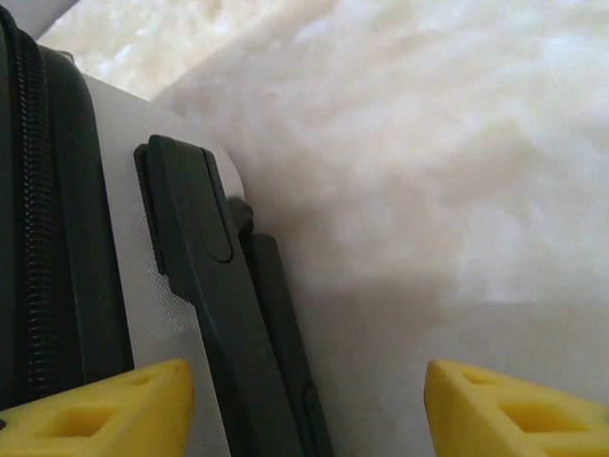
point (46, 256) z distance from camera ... 10 cm
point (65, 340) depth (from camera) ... 9 cm
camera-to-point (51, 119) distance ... 12 cm
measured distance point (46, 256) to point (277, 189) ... 11 cm
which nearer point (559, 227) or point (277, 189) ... point (559, 227)
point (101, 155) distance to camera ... 13 cm
